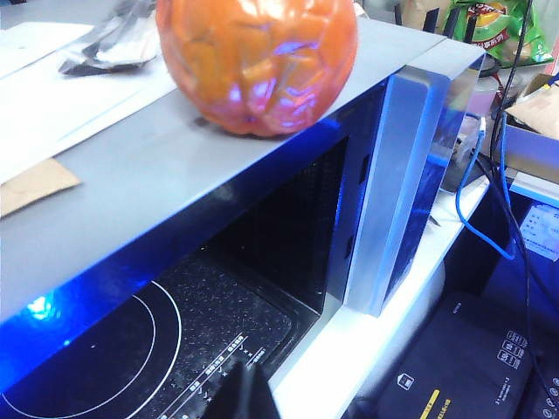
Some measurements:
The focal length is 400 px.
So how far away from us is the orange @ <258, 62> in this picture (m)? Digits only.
0.129
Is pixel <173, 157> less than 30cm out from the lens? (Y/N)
Y
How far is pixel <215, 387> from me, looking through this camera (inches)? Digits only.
12.0
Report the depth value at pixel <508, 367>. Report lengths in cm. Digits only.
63.3
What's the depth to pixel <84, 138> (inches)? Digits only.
6.2
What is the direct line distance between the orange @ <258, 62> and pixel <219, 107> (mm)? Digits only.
25
